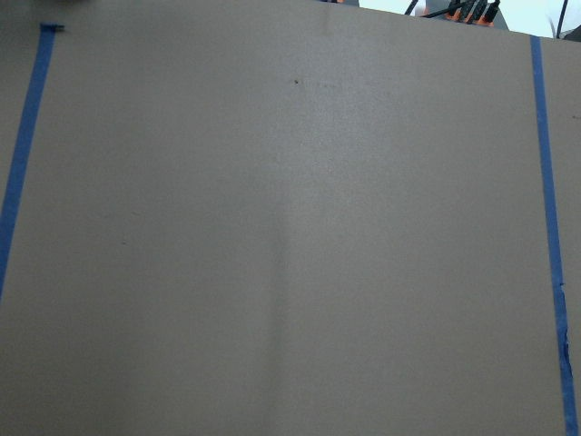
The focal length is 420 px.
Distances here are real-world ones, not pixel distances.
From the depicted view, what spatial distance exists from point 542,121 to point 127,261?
0.354 m

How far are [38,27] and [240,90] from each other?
15.4cm

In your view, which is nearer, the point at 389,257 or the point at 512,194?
the point at 389,257

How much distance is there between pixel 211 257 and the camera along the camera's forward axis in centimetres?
29.1

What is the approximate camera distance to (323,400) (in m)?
0.280

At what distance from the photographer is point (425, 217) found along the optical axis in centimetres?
32.3

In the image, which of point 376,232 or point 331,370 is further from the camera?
point 376,232

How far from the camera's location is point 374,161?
0.327 metres

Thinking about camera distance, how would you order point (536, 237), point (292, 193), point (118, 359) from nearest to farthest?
1. point (118, 359)
2. point (292, 193)
3. point (536, 237)

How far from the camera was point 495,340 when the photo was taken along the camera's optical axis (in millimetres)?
309

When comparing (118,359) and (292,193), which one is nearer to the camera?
(118,359)

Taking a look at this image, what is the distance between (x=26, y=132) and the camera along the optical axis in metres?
0.291

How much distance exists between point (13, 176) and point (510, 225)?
36.7 centimetres

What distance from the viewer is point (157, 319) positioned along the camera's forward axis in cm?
27.6

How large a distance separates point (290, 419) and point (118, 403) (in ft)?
0.357

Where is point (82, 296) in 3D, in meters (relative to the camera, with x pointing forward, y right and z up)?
(0.272, -0.136, -0.052)

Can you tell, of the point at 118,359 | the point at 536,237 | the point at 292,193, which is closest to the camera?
the point at 118,359

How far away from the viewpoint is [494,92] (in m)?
0.360

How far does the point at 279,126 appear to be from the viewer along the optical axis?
322mm

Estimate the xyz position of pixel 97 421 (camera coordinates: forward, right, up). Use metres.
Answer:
(0.256, -0.119, -0.125)

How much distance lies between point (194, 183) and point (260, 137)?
61 millimetres

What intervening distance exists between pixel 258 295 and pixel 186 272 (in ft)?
0.168

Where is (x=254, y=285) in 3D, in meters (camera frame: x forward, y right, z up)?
(0.291, -0.026, -0.048)
